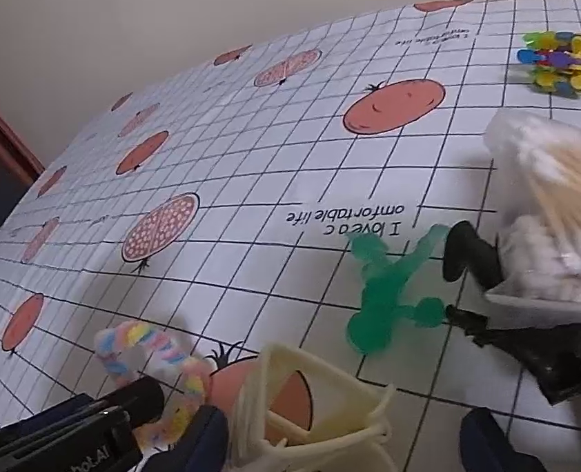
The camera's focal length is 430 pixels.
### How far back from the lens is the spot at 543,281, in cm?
The spot at 543,281 sits about 9.3 cm away.

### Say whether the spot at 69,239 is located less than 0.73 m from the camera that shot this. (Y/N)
Y.

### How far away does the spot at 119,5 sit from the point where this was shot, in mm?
Around 643 mm.

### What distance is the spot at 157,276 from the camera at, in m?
Maybe 0.259 m.

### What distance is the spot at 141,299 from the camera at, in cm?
Maybe 25.1 cm.

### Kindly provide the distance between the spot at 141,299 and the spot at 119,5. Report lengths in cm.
About 64.4 cm, straight-line.

